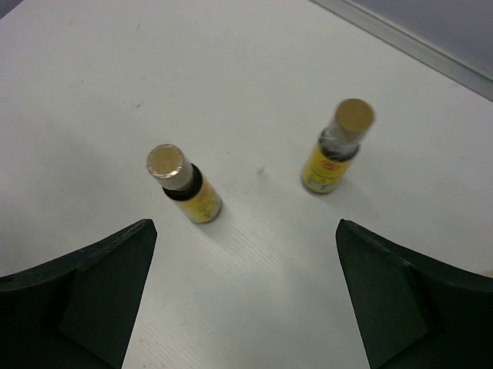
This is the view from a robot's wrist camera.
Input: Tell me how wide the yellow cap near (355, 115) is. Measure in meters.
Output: 0.028 m.
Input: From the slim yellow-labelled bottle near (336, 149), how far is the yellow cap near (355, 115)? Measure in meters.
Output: 0.037 m.
